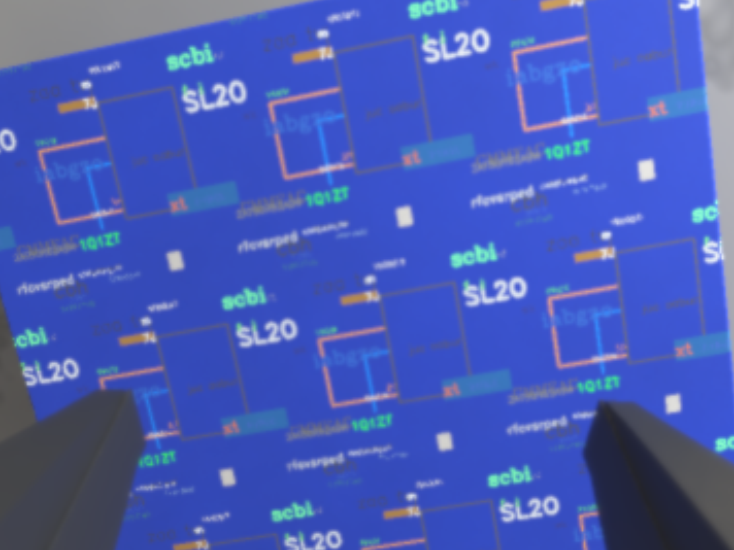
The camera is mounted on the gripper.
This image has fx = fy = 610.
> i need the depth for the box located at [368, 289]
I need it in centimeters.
I'd estimate 13.3 cm.
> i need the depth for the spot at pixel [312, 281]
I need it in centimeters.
I'd estimate 13.3 cm.
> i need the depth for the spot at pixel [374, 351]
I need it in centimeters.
I'd estimate 13.4 cm.
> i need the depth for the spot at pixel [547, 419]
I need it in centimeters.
I'd estimate 13.2 cm.
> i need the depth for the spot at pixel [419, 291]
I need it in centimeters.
I'd estimate 13.2 cm.
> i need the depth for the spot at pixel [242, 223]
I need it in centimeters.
I'd estimate 13.3 cm.
